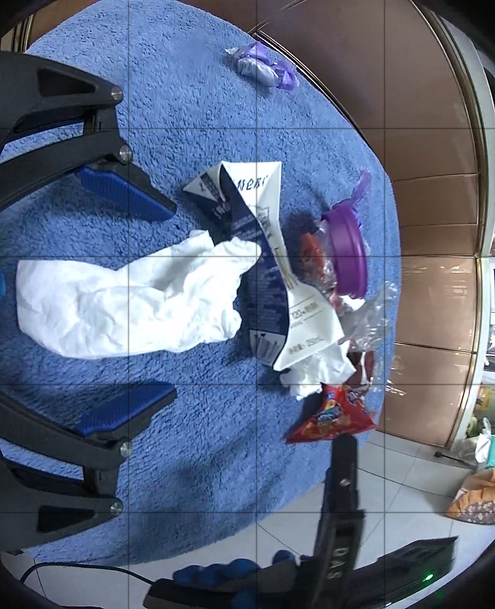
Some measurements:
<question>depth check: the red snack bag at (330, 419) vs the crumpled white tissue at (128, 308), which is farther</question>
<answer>red snack bag</answer>
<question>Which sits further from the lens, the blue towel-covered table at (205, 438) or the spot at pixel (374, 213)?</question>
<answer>spot at pixel (374, 213)</answer>
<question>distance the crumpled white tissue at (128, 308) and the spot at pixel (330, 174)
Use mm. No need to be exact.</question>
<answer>254</answer>
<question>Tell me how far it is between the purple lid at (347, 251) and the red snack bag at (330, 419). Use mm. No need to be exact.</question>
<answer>149</answer>
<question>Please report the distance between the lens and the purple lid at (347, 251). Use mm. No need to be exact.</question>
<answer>142</answer>
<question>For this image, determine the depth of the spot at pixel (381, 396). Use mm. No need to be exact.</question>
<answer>379</answer>
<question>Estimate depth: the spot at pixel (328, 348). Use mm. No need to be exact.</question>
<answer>143</answer>
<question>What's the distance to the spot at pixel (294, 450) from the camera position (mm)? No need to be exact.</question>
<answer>215</answer>
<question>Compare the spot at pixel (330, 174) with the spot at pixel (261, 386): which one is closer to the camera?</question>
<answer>spot at pixel (261, 386)</answer>
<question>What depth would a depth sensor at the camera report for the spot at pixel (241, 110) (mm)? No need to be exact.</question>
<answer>147</answer>
